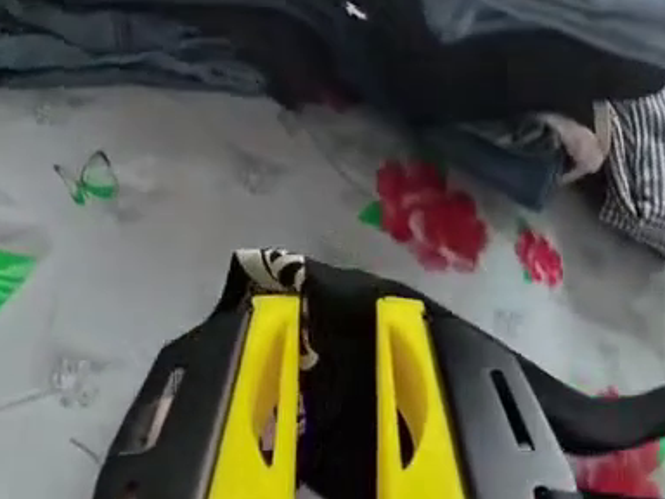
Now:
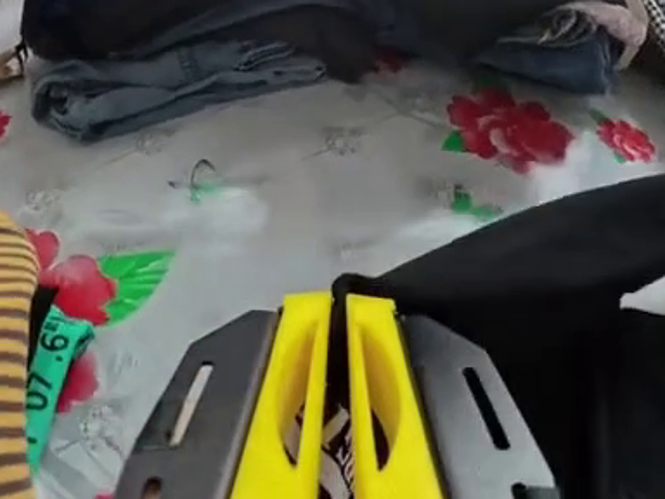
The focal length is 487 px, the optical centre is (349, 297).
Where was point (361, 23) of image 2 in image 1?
[322, 48]
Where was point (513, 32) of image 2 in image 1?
[475, 122]
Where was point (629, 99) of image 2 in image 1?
[558, 218]
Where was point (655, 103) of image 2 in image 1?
[580, 227]
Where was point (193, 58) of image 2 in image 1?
[128, 26]
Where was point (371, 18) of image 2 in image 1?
[336, 45]
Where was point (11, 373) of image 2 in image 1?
out of view
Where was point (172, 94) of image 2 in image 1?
[93, 59]
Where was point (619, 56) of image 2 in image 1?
[565, 173]
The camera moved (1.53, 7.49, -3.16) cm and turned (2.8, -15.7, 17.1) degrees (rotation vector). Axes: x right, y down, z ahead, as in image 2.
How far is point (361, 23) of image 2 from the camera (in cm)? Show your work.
Same point in image 1: (322, 48)
Lens distortion: too large to triangulate
Depth by eye ~ 45.8 cm
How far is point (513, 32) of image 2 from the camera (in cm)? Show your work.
Same point in image 1: (475, 122)
Lens distortion: too large to triangulate
Depth by eye ~ 42.8 cm
